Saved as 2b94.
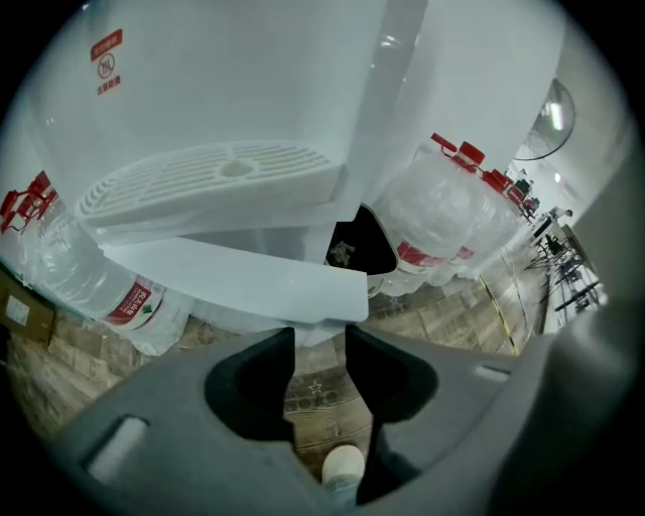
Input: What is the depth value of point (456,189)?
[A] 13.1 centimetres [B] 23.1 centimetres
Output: [B] 23.1 centimetres
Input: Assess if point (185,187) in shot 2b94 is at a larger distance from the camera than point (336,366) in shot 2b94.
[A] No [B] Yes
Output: [A] No
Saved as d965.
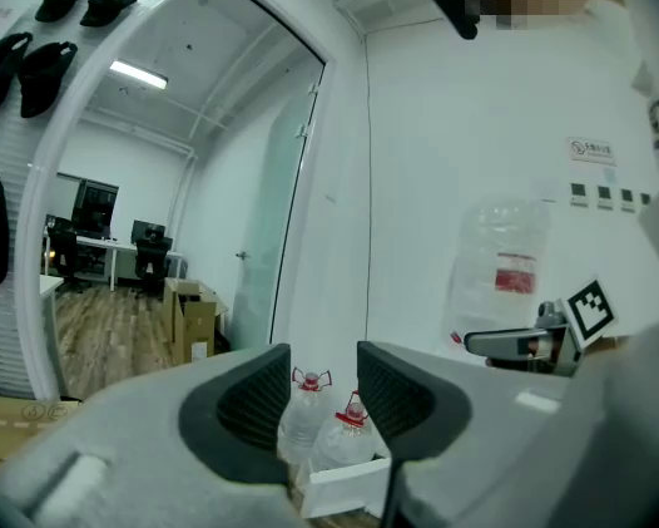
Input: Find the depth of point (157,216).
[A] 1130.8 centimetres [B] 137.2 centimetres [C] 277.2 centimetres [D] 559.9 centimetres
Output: [C] 277.2 centimetres
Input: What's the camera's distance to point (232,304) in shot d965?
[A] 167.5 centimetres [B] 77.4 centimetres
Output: [A] 167.5 centimetres
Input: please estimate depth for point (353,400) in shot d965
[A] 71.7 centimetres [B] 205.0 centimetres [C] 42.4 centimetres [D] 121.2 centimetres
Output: [A] 71.7 centimetres
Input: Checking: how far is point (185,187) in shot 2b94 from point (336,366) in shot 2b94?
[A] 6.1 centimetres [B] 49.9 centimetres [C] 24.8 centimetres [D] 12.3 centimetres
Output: [B] 49.9 centimetres
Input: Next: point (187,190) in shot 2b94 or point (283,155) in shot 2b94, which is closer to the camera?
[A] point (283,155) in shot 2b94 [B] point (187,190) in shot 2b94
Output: [B] point (187,190) in shot 2b94
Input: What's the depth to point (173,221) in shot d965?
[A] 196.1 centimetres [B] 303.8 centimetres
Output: [B] 303.8 centimetres
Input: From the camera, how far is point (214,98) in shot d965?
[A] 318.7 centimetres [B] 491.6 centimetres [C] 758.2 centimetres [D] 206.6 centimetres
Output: [D] 206.6 centimetres
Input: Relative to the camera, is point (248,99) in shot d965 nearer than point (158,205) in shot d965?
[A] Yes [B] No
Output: [A] Yes
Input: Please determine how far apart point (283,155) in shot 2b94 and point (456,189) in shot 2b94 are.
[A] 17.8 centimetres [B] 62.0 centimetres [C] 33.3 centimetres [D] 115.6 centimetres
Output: [C] 33.3 centimetres
